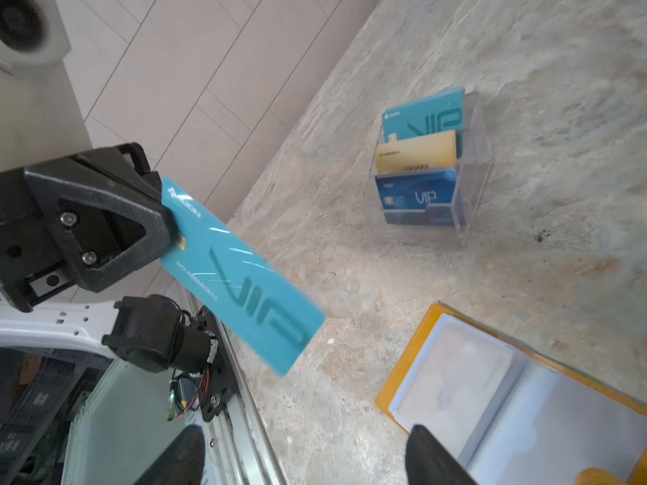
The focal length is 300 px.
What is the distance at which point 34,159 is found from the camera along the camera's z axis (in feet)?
0.488

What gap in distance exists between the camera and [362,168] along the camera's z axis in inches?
18.06

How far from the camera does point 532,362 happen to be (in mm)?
226

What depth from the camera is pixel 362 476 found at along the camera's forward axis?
0.259 meters

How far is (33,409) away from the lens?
172.0 cm

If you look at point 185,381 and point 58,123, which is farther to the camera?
point 185,381

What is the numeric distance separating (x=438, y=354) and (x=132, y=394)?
24.86 inches

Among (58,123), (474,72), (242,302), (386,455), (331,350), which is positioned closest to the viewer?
(242,302)

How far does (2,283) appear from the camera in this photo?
139 millimetres

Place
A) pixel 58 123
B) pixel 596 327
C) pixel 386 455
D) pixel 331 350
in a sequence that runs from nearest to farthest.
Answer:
pixel 58 123
pixel 596 327
pixel 386 455
pixel 331 350

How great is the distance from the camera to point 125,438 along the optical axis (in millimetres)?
523

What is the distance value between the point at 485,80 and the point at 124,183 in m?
0.405

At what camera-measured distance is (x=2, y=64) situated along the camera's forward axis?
0.435ft

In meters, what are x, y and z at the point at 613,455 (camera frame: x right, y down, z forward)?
(0.171, 0.118, 0.184)

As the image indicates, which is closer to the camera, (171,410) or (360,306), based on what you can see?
(360,306)

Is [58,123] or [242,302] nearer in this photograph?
[242,302]

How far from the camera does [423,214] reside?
32.7cm

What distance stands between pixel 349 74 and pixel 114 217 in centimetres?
55.7

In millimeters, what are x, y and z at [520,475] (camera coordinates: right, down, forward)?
(131, 146, 201)

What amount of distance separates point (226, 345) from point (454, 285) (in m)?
0.347

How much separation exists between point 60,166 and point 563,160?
0.366m

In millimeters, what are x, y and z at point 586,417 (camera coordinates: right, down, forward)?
(165, 104, 197)

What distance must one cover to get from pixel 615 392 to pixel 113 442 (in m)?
0.756
